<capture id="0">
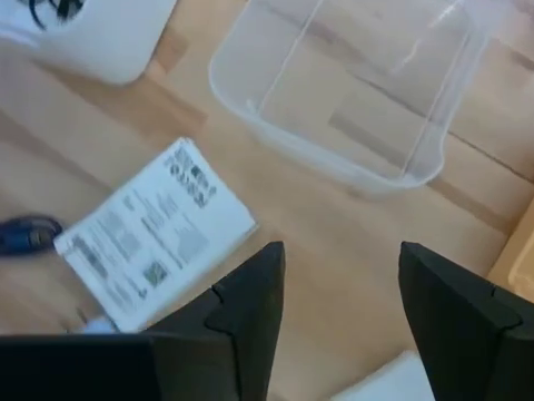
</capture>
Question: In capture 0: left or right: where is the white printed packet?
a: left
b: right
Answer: a

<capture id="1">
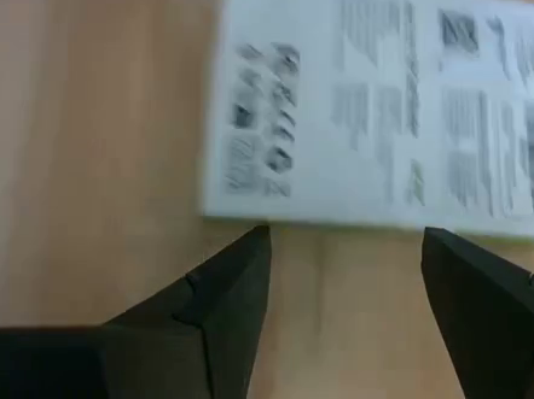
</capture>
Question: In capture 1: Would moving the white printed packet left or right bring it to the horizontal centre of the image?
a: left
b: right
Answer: a

